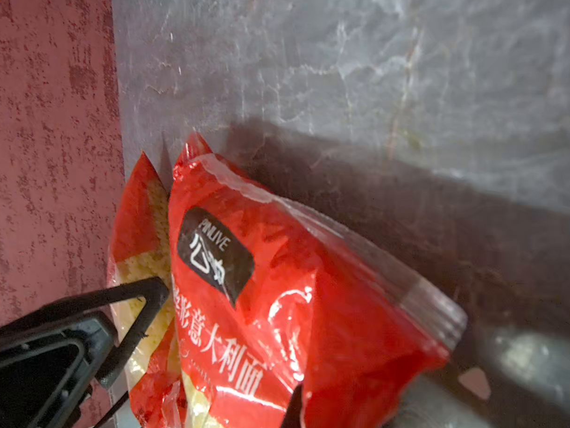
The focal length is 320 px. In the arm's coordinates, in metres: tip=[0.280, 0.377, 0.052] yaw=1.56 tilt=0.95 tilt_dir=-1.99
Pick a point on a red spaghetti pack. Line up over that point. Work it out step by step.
Red spaghetti pack: at (299, 306)
Where the gripper would land: (388, 360)
Error right in the picture ≈ 0.002 m
Error up in the picture ≈ 0.031 m
Picture right, in the arm's axes = (cos(yaw), sin(yaw)) = (cos(1.56), sin(1.56)) = (0.011, 1.000)
Picture up, in the arm's axes = (-sin(yaw), cos(yaw)) = (-1.000, 0.011)
Move = error right × picture right + error up × picture up = 0.002 × (0.011, 1.000) + 0.031 × (-1.000, 0.011) = (-0.031, 0.002) m
Goal = tip + move = (0.280, 0.377) + (-0.031, 0.002) = (0.249, 0.379) m
Length of the move = √((-0.031)² + 0.002²) = 0.031 m
Already lined up (within 0.02 m)? 0.031 ≥ 0.02, so no
